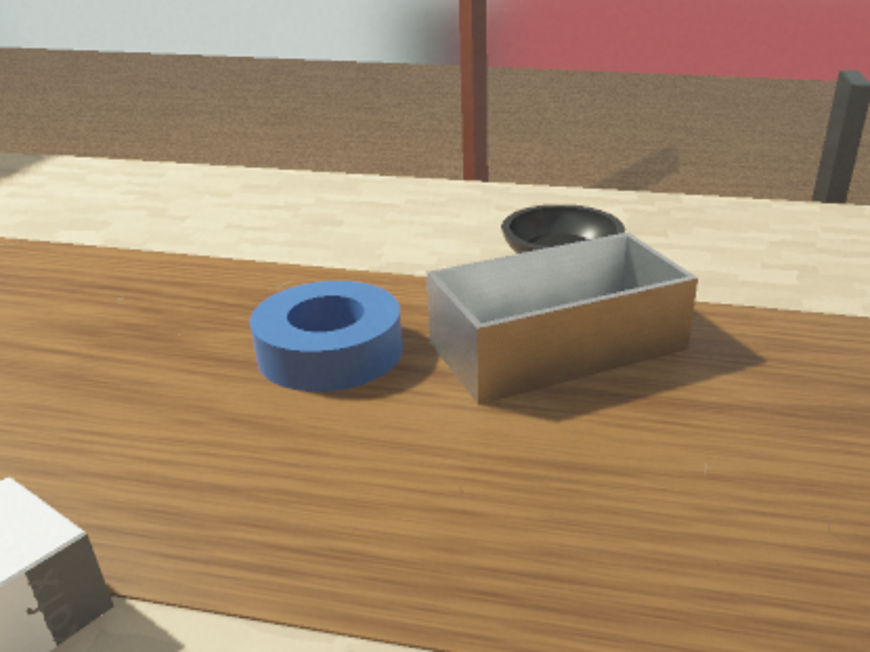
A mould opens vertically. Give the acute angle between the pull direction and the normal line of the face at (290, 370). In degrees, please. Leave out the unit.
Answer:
90
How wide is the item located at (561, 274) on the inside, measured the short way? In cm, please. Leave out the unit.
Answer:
5
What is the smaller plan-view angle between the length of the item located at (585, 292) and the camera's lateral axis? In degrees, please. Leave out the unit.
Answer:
21
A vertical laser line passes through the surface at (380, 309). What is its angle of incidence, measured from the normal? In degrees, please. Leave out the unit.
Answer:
0
